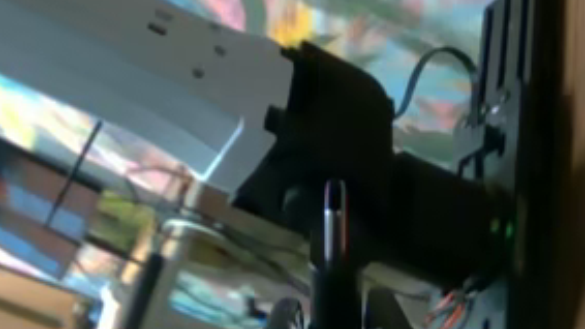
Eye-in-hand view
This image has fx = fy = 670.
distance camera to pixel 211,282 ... 1.6 metres.
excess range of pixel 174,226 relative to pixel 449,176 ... 1.2 metres.
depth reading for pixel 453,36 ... 1.1 metres.
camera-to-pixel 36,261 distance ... 2.4 metres.
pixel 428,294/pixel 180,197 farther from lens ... Pixel 180,197.
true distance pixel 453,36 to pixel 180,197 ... 0.8 metres.
